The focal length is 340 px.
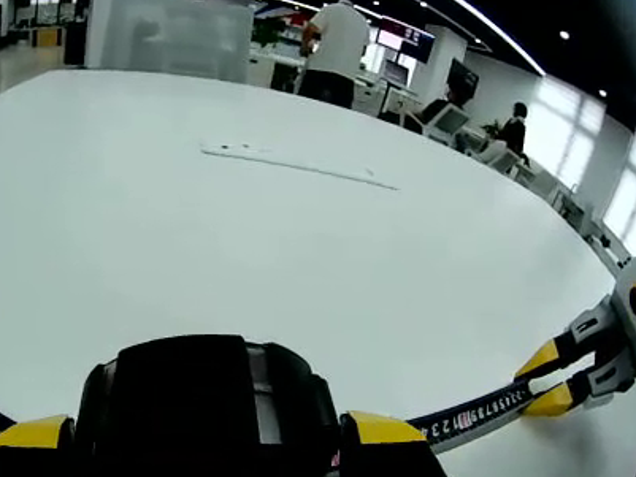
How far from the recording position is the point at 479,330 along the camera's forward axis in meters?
0.264

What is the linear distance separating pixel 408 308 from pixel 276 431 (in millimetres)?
199

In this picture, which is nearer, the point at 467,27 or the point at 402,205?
the point at 402,205

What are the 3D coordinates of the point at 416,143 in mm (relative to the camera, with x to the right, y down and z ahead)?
(247, -225, 771)

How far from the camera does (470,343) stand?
245 millimetres

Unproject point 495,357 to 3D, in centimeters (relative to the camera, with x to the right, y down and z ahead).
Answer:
(15.5, 9.3, 24.3)

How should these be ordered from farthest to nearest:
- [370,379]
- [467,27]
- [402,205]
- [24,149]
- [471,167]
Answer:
[467,27] → [471,167] → [402,205] → [24,149] → [370,379]

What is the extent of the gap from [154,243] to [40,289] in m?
0.088

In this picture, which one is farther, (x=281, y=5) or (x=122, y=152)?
(x=281, y=5)

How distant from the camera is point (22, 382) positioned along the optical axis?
10.3cm

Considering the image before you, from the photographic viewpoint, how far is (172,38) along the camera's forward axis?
2.694ft

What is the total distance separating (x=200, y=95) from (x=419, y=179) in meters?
0.422

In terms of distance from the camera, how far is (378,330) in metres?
0.223

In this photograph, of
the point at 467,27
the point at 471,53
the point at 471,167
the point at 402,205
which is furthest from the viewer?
the point at 471,53

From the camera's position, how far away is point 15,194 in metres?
0.201

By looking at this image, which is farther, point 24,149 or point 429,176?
point 429,176

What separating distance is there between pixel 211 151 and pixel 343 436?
34.7 centimetres

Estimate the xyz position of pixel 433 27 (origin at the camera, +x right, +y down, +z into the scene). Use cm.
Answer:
(247.4, -389.7, 524.1)

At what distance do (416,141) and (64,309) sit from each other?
79.5 cm

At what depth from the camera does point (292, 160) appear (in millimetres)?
413

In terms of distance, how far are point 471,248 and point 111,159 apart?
1.390ft

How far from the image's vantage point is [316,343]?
0.641 ft

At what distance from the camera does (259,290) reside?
0.702 ft
